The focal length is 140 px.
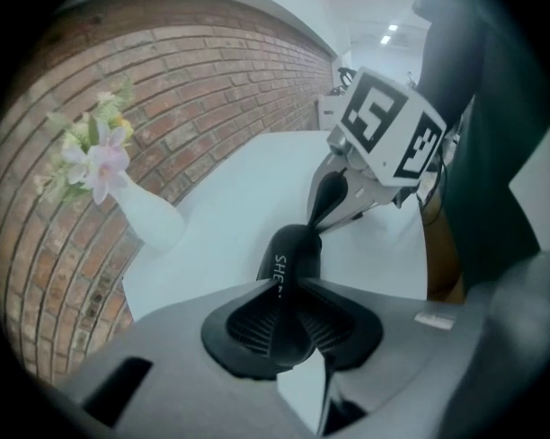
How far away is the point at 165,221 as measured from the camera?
249mm

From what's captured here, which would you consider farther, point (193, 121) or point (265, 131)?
point (265, 131)

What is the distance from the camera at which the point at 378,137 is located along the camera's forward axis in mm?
73

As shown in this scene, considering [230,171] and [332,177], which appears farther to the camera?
[230,171]

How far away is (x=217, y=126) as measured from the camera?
0.43 meters

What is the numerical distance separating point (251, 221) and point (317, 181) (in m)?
0.15

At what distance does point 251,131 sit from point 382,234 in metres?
0.66

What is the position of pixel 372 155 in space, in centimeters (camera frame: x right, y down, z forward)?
(7.4, -4.9, 8.3)

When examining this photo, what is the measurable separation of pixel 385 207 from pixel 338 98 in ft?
3.64

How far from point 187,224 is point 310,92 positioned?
152.9cm

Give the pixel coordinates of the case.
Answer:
[294,255]

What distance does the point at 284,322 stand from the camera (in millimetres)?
100

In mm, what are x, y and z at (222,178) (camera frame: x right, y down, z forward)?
(-169, -131, 410)

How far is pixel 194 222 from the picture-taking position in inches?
12.18

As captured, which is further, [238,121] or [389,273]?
[238,121]

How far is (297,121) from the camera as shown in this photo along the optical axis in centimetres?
90.6

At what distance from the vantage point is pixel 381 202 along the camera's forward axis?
0.348 feet

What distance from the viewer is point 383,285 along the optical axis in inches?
5.30
